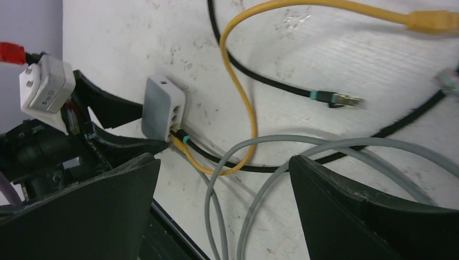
If this photo were printed and then turned round through a half circle, which side would the yellow plug near column 427, row 21 be on, right or left?
a. left b. right
Answer: a
If one arm comes in from the left edge of the photo and another from the right, which arm is nearer to the yellow plug near column 427, row 21, right or left?
a. left b. right
Answer: b
Would it be wrong to say the red plug near column 12, row 51 is in the left half of the picture?
a. no b. yes
Answer: a
